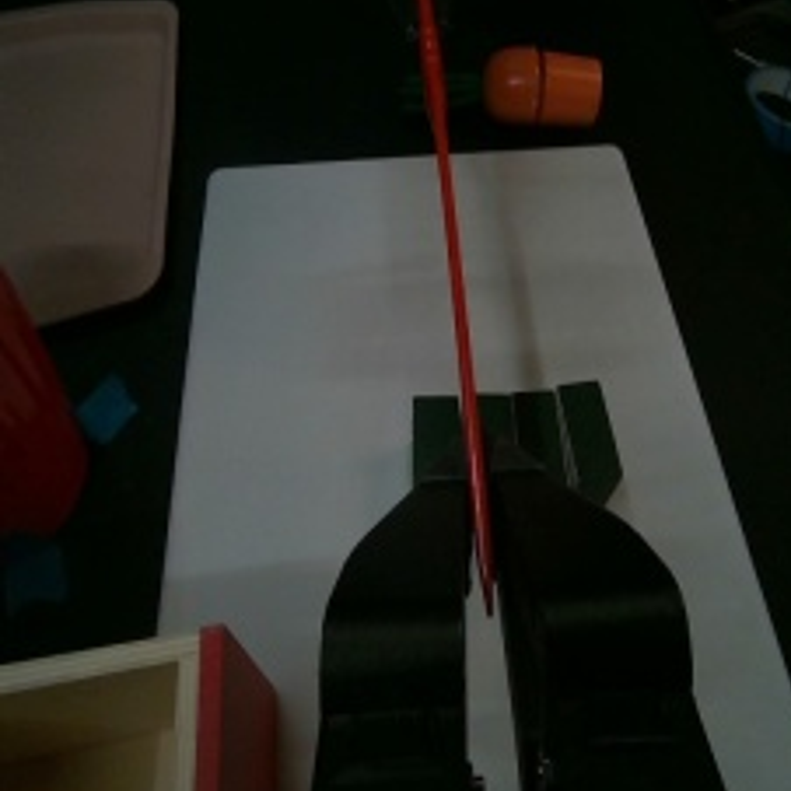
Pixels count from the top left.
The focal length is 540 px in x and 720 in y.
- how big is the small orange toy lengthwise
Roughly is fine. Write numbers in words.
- seventy-five millimetres
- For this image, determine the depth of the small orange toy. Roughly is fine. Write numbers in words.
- three hundred forty-two millimetres
